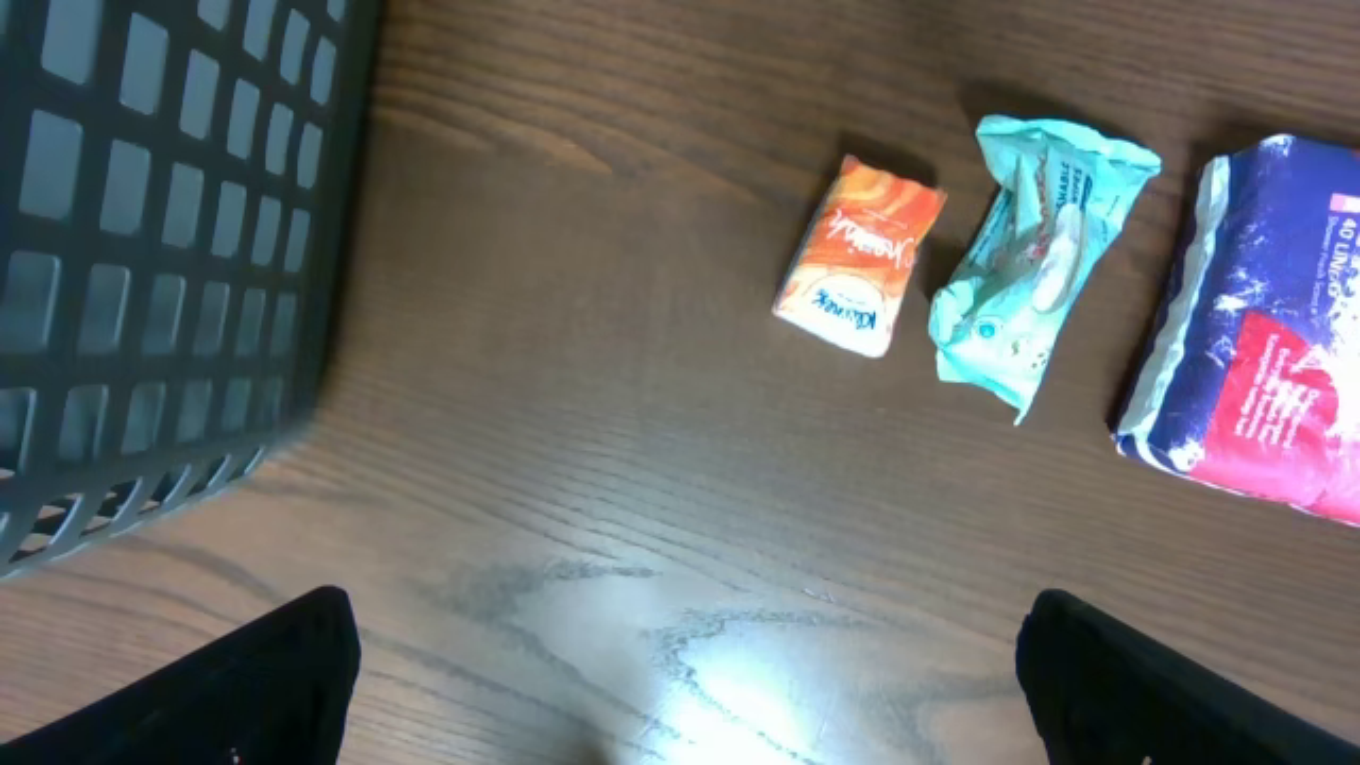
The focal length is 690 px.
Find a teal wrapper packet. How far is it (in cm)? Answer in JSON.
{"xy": [1069, 173], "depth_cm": 27.1}
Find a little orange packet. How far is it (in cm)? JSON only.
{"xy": [846, 277], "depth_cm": 28.5}
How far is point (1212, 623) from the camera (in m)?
0.306
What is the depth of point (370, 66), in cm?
34.0
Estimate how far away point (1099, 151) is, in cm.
28.2
